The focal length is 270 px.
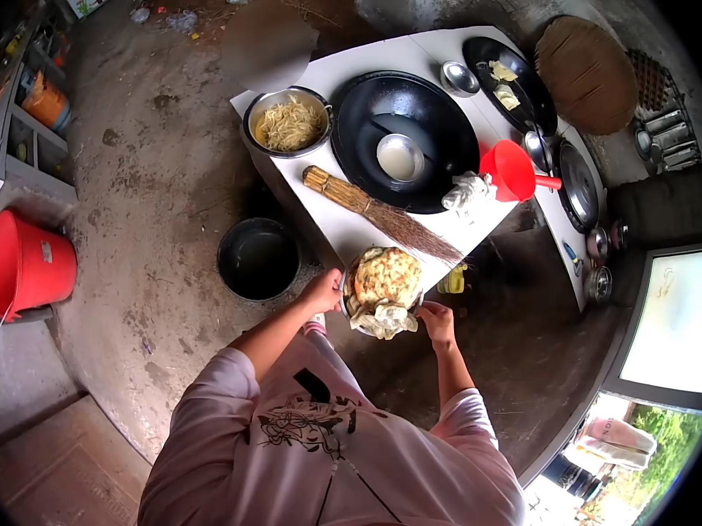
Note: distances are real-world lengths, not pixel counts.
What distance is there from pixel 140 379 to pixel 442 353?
1.526m

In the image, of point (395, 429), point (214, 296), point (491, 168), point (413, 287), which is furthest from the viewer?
point (214, 296)

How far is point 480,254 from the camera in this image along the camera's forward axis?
1445 mm

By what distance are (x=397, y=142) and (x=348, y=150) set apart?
6.22 inches

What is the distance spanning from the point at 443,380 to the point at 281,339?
0.302 metres

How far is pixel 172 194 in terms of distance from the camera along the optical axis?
3.746ft

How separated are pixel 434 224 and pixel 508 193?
0.235 metres

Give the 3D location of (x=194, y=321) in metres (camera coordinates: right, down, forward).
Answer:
(-0.758, 0.293, 1.135)

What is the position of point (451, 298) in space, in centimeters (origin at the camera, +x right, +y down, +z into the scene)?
(59.6, 21.2, 149.8)

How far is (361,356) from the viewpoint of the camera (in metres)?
1.313

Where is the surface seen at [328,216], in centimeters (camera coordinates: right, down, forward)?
(-5.0, -10.4, 59.0)

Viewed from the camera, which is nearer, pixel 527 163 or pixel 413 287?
pixel 413 287

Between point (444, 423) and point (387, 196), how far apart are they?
590mm

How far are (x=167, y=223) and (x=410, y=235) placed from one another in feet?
3.958

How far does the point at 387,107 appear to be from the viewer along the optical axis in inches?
27.00

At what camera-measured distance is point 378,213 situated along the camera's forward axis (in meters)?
0.566

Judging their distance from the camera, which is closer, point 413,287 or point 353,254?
point 413,287

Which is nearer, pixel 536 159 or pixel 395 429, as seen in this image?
pixel 395 429

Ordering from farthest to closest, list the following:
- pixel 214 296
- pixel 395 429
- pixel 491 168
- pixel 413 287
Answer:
pixel 214 296 → pixel 491 168 → pixel 413 287 → pixel 395 429

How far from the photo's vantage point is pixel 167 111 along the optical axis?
110.2cm

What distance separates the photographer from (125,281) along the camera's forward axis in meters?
1.051

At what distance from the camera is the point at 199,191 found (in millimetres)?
1174

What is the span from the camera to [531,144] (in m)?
0.692
